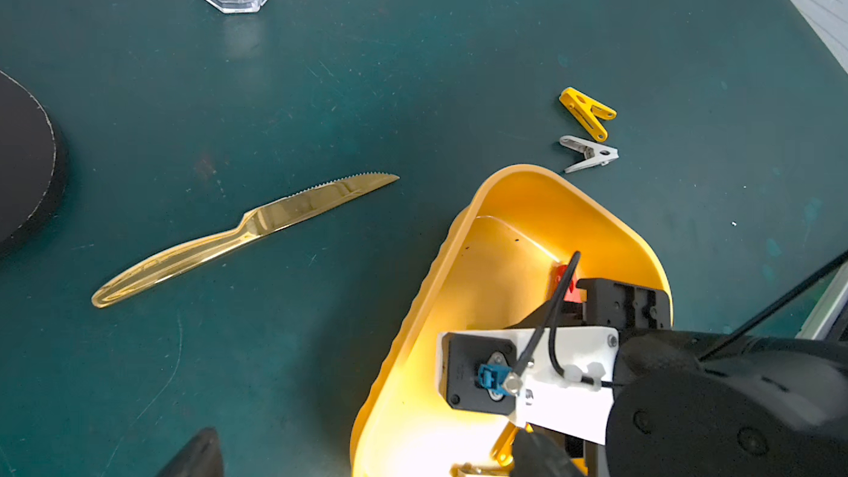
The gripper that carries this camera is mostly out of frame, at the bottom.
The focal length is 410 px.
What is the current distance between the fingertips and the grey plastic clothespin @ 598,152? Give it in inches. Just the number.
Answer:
14.1
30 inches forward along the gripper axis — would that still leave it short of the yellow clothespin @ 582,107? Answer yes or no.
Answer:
No.
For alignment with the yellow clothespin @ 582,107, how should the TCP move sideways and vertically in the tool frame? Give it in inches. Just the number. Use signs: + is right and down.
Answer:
7.5, -0.5
